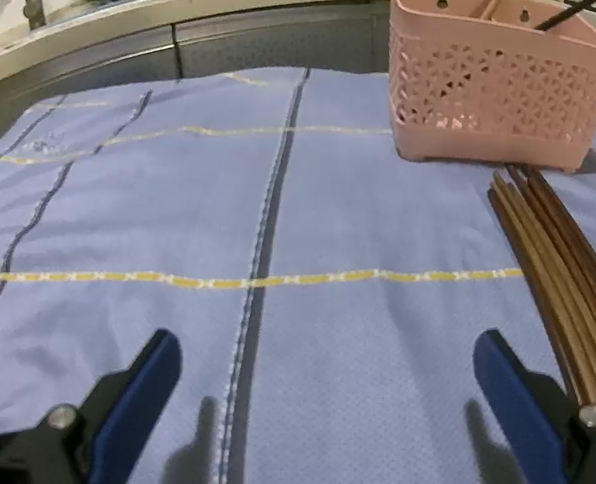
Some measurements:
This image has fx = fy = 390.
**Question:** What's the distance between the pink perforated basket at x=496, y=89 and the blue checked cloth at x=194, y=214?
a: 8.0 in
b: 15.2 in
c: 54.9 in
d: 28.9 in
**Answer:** a: 8.0 in

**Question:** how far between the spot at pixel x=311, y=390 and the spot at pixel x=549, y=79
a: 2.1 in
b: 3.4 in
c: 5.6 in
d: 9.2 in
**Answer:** d: 9.2 in

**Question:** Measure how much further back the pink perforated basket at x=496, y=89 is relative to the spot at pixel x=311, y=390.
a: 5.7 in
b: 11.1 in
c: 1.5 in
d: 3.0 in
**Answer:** d: 3.0 in

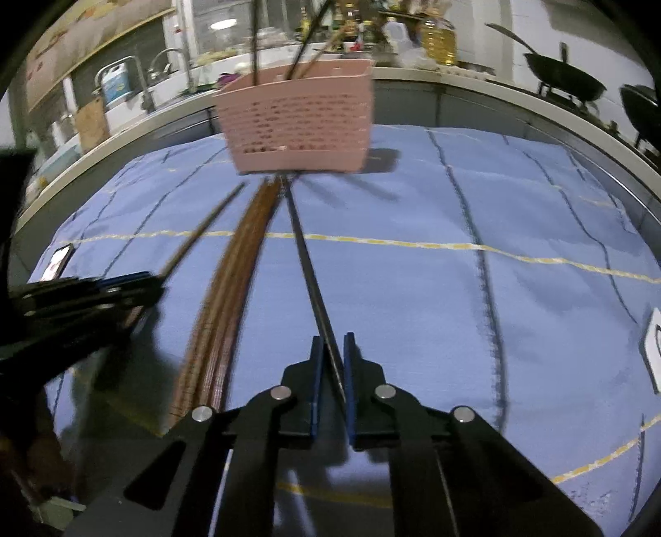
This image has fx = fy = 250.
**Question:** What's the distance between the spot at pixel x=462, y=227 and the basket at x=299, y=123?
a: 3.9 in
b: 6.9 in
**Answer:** b: 6.9 in

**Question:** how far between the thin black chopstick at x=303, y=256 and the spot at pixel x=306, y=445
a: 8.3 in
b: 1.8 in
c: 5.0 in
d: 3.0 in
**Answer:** c: 5.0 in

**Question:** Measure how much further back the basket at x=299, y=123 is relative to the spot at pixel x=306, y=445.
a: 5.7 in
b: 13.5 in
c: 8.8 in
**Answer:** a: 5.7 in

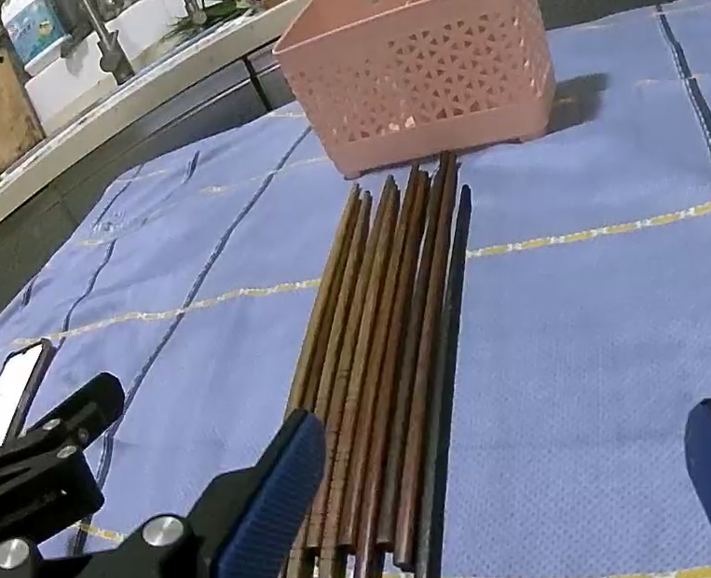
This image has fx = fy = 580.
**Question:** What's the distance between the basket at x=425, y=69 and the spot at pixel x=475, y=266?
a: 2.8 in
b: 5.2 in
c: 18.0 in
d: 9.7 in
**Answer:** b: 5.2 in

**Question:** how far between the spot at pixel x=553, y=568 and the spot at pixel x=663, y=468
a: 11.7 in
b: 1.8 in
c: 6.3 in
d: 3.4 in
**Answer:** b: 1.8 in

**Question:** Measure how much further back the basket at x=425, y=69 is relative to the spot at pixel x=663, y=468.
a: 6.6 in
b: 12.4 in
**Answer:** a: 6.6 in

